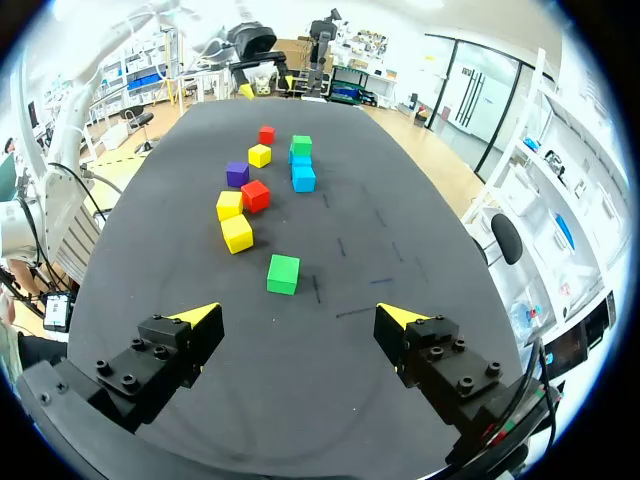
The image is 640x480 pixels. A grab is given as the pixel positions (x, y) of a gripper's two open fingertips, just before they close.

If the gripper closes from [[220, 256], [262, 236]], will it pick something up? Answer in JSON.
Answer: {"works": true}

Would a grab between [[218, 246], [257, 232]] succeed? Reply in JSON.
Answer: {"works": true}

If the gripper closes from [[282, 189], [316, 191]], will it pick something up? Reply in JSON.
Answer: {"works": false, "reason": "off_balance"}

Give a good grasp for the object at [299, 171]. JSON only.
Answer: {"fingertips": [[286, 157], [316, 159]]}

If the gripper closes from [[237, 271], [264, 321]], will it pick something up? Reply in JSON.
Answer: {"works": false, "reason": "misses"}

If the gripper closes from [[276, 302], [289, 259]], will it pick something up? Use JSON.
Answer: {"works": true}

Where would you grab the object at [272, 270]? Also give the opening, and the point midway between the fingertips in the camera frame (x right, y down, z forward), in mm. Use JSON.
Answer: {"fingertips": [[260, 274], [306, 283]], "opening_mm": 51, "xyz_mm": [-26, 50, 228]}

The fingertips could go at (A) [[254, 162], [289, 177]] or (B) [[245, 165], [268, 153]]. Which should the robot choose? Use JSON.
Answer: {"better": "B", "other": "finger_hits_object"}

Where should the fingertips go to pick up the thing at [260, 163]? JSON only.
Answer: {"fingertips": [[245, 168], [275, 154]]}

